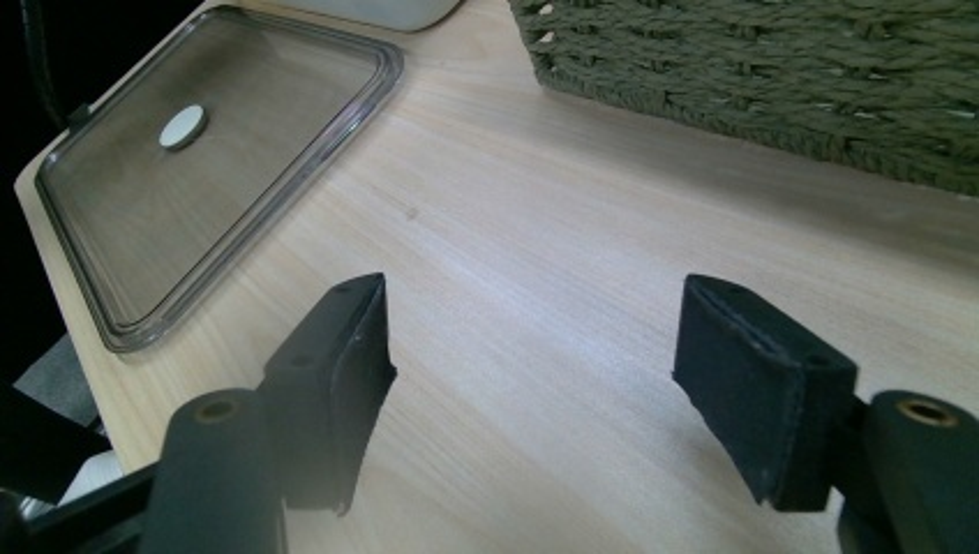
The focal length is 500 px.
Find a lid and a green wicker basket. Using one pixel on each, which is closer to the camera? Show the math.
Lid: pixel (208, 139), depth ≈ 30.9 cm
Green wicker basket: pixel (834, 79), depth ≈ 12.6 cm
Compare the depths: 12.6 < 30.9
Closer: green wicker basket
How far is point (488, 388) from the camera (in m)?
0.15
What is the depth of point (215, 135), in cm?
30.9
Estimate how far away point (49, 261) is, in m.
0.31
